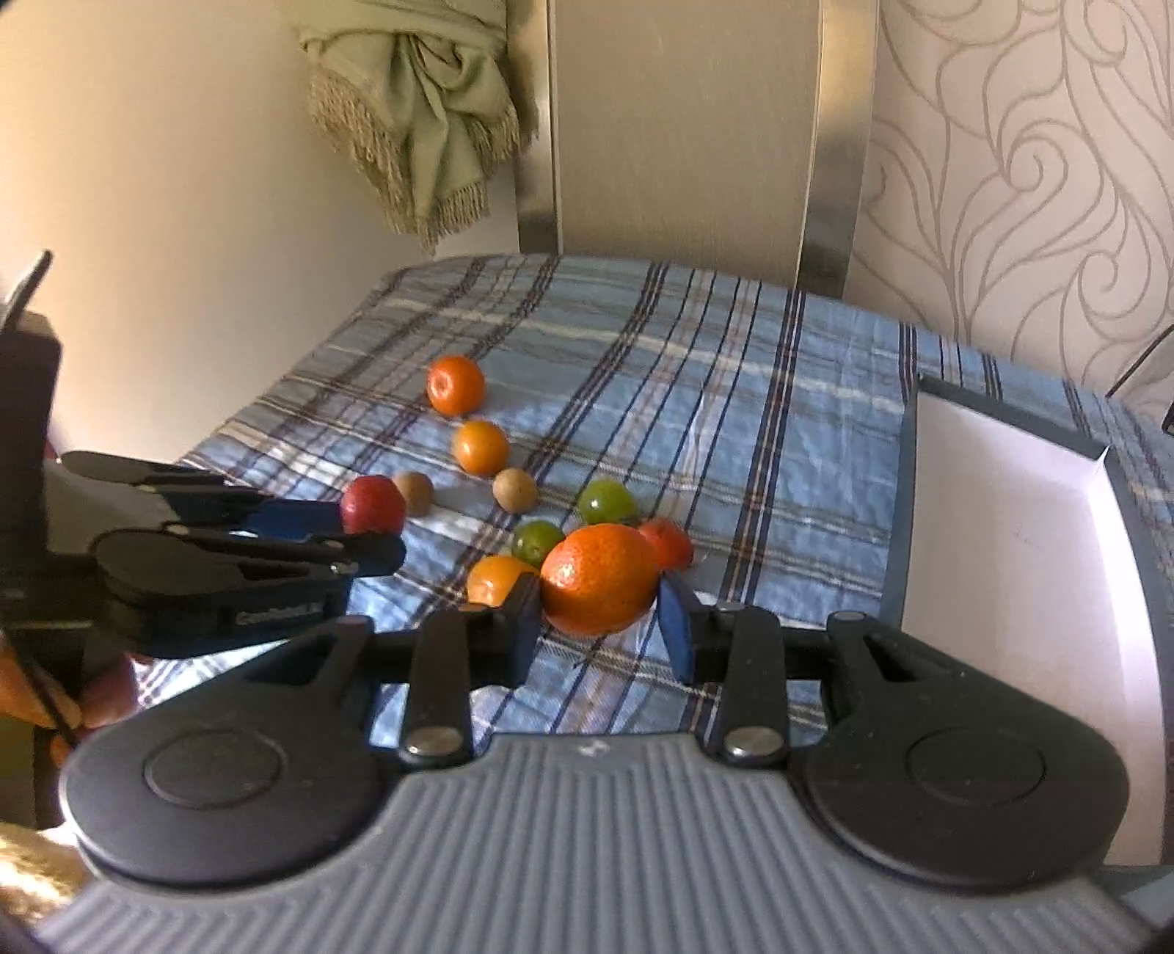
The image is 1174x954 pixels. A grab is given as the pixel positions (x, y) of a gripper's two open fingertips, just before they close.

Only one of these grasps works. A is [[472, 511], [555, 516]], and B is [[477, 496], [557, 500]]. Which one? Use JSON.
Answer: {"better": "B", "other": "slips"}

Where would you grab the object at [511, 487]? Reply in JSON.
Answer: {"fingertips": [[478, 521], [552, 476]]}

